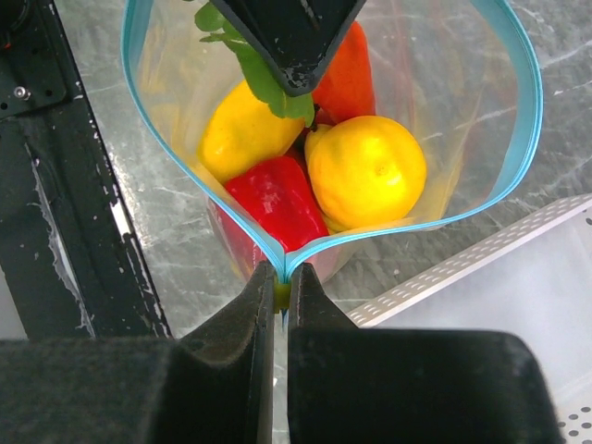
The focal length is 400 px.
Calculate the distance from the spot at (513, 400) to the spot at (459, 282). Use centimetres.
Around 40.1 cm
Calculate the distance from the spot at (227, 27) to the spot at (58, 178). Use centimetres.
Around 29.3 cm
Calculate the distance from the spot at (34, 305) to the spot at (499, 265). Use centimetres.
Around 44.6 cm
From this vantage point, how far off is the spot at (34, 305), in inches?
Around 14.4 in
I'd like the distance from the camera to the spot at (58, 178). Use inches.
Around 14.6 in
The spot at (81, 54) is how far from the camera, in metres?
Around 0.379 m
